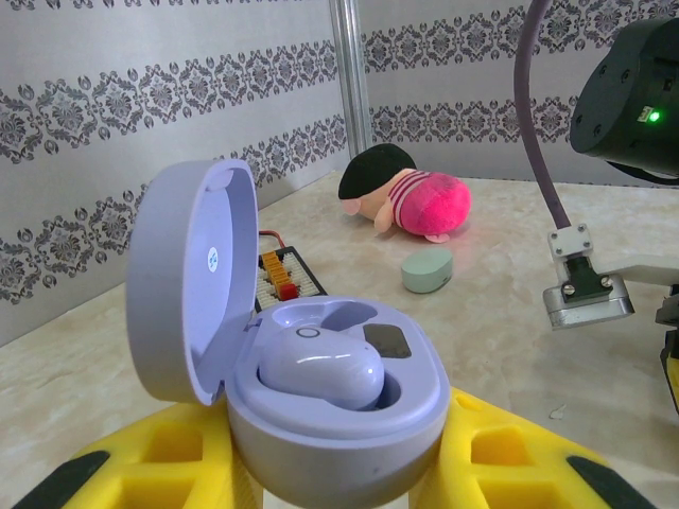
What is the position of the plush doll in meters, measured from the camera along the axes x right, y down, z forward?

(0.064, -0.087, 0.524)

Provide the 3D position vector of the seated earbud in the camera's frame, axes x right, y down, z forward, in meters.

(-0.001, 0.018, 0.068)

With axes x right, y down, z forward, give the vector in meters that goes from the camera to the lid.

(-0.027, -0.012, 0.096)

